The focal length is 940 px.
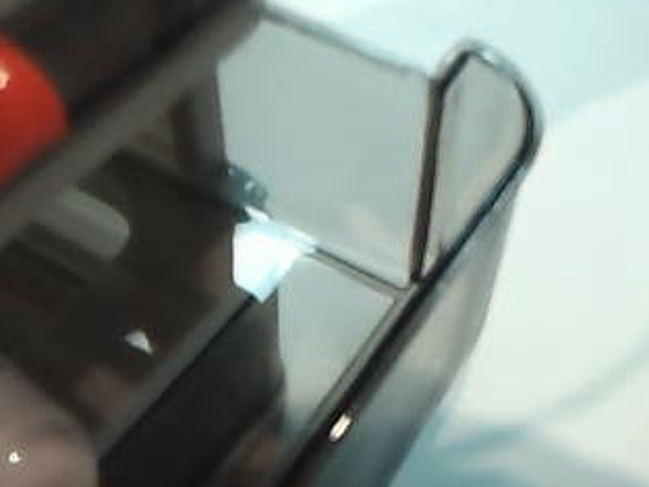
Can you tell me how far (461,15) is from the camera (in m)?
0.270

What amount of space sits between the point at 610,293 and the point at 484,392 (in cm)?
4.1

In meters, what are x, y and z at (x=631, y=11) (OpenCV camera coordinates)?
(0.091, -0.069, 0.273)

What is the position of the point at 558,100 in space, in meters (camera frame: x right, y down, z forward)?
(0.063, -0.038, 0.248)

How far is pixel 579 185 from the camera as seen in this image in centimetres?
22.9

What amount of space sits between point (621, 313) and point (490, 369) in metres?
0.034

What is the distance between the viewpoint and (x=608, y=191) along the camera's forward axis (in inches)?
8.95

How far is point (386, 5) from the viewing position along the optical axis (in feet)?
0.897

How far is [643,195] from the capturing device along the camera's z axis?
0.227 meters

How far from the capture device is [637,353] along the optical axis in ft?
0.648

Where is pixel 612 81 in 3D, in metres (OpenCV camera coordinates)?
(0.079, -0.045, 0.253)

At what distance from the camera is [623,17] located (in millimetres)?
271

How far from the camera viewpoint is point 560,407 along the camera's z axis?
0.189m

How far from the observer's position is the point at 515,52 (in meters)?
0.260

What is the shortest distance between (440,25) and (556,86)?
1.53 inches
